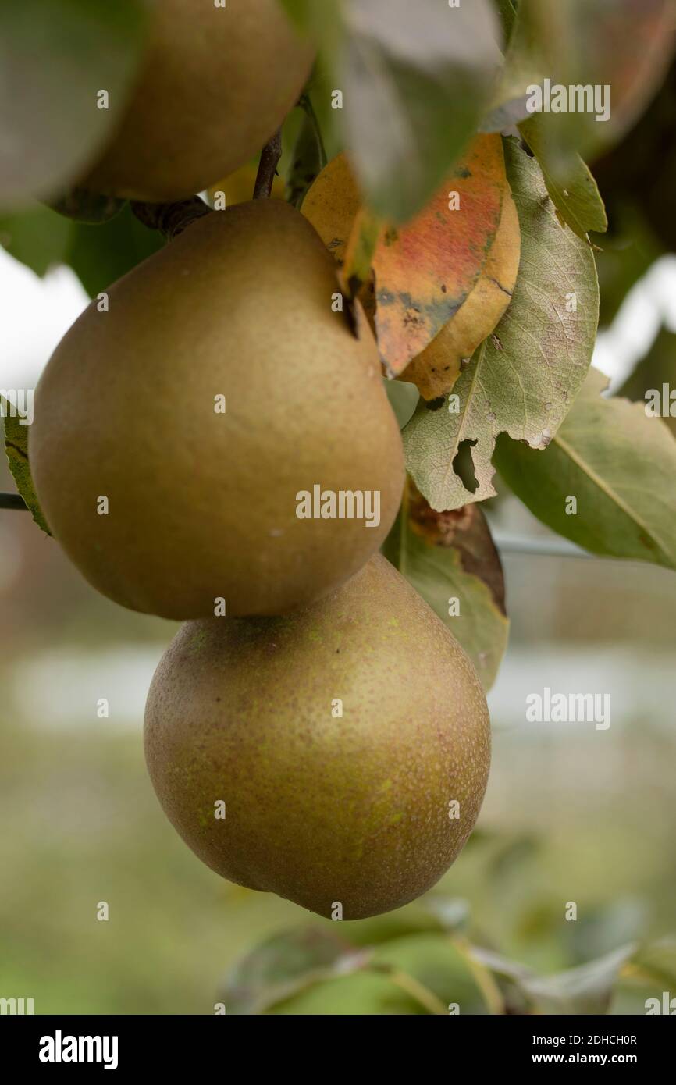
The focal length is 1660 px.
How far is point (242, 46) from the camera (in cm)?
29.4
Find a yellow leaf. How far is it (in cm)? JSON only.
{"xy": [471, 314], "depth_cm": 36.8}
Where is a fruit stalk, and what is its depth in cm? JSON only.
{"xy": [268, 166], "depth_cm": 35.2}
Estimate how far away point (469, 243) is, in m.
0.358
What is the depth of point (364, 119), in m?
0.259
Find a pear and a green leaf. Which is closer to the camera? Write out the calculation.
Pear: pixel (220, 428), depth ≈ 30.9 cm
Green leaf: pixel (514, 357), depth ≈ 38.5 cm
Comparison: 30.9 < 38.5
Closer: pear
